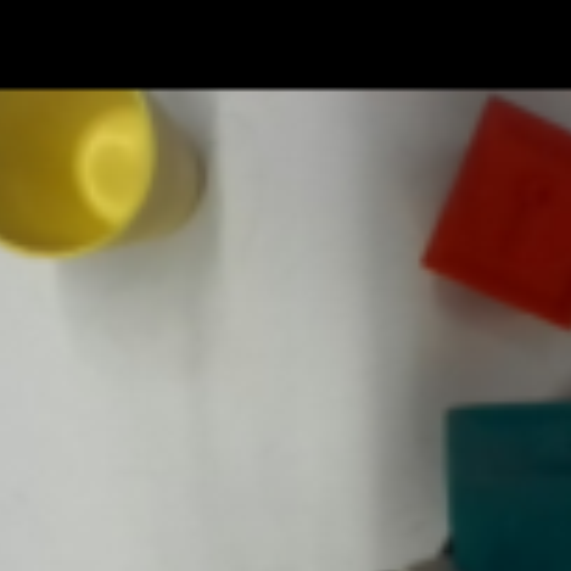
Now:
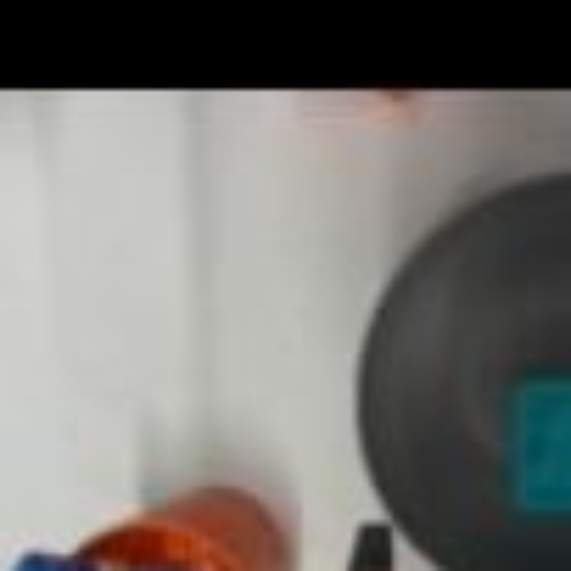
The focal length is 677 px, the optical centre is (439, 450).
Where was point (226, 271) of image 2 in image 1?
[362, 462]
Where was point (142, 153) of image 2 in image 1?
[286, 361]
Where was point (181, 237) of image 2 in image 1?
[321, 433]
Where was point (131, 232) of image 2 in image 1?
[274, 429]
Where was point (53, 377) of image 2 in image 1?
[198, 559]
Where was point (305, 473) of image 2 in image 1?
out of view
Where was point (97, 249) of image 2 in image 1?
[242, 445]
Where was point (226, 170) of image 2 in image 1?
[364, 374]
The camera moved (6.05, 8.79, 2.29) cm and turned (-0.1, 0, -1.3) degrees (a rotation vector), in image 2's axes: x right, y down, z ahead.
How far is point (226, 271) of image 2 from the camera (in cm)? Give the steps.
In image 1: (362, 462)
Lens distortion: small
With the camera's turn undone = (362, 462) rotated by (0.1, 0, 1.3) degrees = (362, 459)
Shift in y = 459 - 271 = 188 px
Pixels from centre = 459 - 450 = 9 px
Depth = (focal length * move down - pixels from centre * move ahead) / shift = (677 * 8.79 - 9 * 2.29) / 188 = (5950.83 - 20.61) / 188 = 5930.22 / 188 = 31.5 cm
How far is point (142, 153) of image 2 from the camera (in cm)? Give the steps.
In image 1: (286, 361)
Lens distortion: small
With the camera's turn undone = (286, 361) rotated by (0.1, 0, 1.3) degrees = (288, 356)
Shift in y = 356 - 153 = 203 px
Pixels from centre = 356 - 450 = -94 px
Depth = (focal length * move down - pixels from centre * move ahead) / shift = (677 * 8.79 - (-94) * 2.29) / 203 = (5950.83 - (-215.26)) / 203 = 6166.09 / 203 = 30.4 cm
